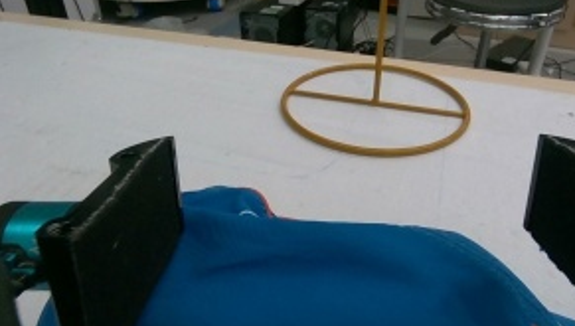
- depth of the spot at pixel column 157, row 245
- The distance from the camera to the spot at pixel column 157, row 245 is 8.9 centimeters.
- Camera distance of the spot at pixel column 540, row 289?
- The depth of the spot at pixel column 540, row 289 is 20.6 centimeters.
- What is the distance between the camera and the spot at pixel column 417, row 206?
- The spot at pixel column 417, row 206 is at a depth of 25.9 centimeters.
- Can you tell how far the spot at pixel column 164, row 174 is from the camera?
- The camera is separated from the spot at pixel column 164, row 174 by 9.4 centimeters.
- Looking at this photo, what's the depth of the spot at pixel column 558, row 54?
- Along the camera's viewing axis, the spot at pixel column 558, row 54 is 210.8 centimeters out.
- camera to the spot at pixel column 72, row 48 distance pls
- The spot at pixel column 72, row 48 appears at a camera distance of 50.2 centimeters.
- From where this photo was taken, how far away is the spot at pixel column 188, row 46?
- The distance between the lens and the spot at pixel column 188, row 46 is 49.6 centimeters.
